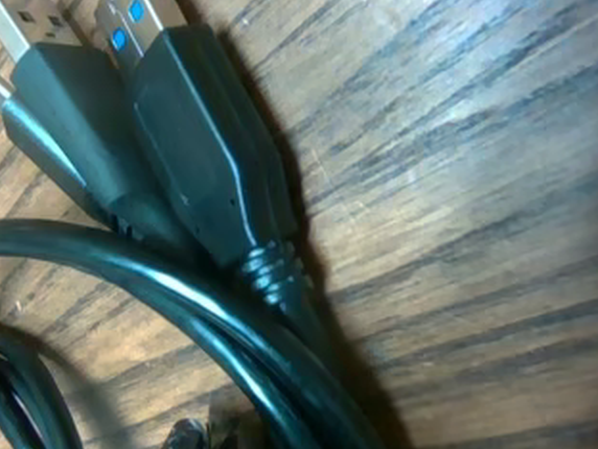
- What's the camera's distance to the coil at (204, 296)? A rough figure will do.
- That's 3 in.
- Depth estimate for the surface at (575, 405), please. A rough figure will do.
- Roughly 3 in.
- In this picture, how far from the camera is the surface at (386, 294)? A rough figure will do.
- Looks like 3 in.
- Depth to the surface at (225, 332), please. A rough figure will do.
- Estimated at 3 in.
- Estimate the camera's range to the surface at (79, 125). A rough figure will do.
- Maybe 3 in.
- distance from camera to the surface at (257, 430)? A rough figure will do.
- I'd estimate 3 in.
